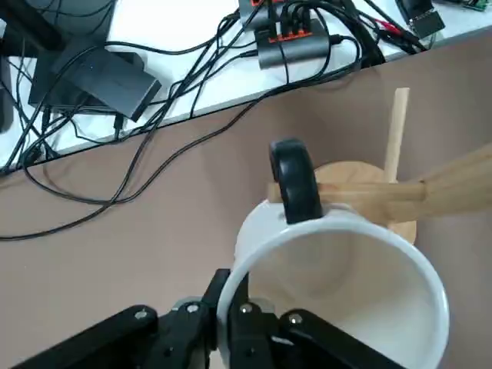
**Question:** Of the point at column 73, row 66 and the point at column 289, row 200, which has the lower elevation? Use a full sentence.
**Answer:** The one that's lower is the point at column 73, row 66.

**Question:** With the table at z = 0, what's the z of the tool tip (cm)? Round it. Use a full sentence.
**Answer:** The tool tip's height over the table is 22 centimeters.

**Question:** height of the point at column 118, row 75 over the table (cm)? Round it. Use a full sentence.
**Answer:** Relative to the table, the height of the point at column 118, row 75 is 5 centimeters.

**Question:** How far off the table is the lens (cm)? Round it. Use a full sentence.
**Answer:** The lens's height over the table is 38 centimeters.

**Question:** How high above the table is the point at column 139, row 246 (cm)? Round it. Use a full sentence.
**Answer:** The point at column 139, row 246 is 0 centimeters above the table.

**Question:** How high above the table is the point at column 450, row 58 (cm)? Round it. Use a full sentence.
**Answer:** Measured up from the table, the point at column 450, row 58 is at 0 centimeters.

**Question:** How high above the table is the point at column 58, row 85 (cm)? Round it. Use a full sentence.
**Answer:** The point at column 58, row 85 is 4 centimeters above the table.

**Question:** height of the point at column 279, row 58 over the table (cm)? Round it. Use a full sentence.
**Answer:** Measured up from the table, the point at column 279, row 58 is at 2 centimeters.

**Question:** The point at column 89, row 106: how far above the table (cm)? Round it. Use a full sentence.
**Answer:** Relative to the table, the height of the point at column 89, row 106 is 3 centimeters.

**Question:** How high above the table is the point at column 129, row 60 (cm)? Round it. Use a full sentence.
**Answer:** The point at column 129, row 60 is 3 centimeters above the table.

